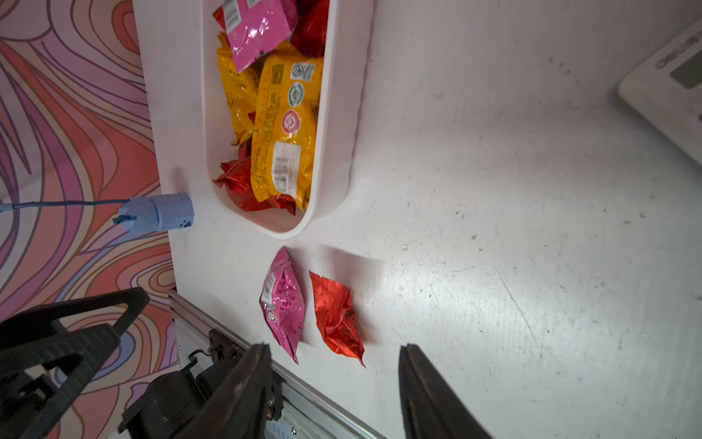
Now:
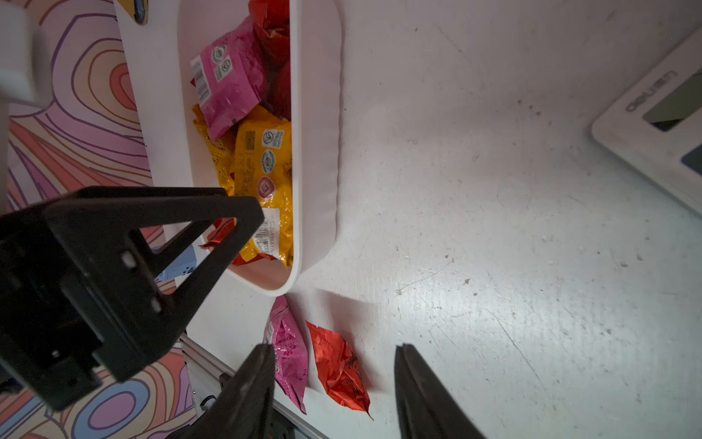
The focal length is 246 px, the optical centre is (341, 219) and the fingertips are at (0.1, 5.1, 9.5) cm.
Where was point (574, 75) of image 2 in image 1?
[610, 33]
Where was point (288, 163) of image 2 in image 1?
[316, 100]
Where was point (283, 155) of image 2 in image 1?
[312, 90]
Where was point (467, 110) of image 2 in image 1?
[497, 65]
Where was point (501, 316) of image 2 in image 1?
[503, 271]
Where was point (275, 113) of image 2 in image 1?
[302, 52]
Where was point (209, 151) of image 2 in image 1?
[225, 92]
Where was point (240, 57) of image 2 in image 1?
out of view
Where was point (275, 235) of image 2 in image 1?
[294, 173]
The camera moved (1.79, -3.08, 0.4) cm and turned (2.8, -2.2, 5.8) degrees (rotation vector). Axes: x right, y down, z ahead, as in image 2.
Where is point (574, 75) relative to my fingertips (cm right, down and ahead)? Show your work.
Match in image 1: (610, 33)
Lens distortion: small
Without the rotation = (610, 33) rotated by (-2.8, 2.2, -5.8) degrees = (601, 18)
Disparity in y = 18 - 75 = -57 px
Pixels from centre = 18 - 219 = -201 px
Depth = (focal length * move down - pixels from centre * move ahead) / disparity = (246 * (-3.08) - (-201) * 0.4) / (-57) = (-757.68 - (-80.4)) / (-57) = -677.28 / (-57) = 11.9 cm
Right of the camera ≈ 11.3 cm
Down from the camera ≈ -6.5 cm
From the fingertips = (right, down, depth) - fingertips = (11.3, -6.5, 11.9) - (0.1, 5.1, 9.5) = (11.2, -11.6, 2.4) cm
Is that point where the fingertips would close? no
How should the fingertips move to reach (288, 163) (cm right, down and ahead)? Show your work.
Match in image 1: (316, 100)
Lens distortion: small, but non-square pixels can throw off triangulation
Estimated depth ≈ 18.2 cm
Right of the camera ≈ -3.9 cm
Down from the camera ≈ -3.8 cm
From the fingertips = (right, down, depth) - fingertips = (-3.9, -3.8, 18.2) - (0.1, 5.1, 9.5) = (-4.0, -8.9, 8.7) cm
Is that point where the fingertips would close? no
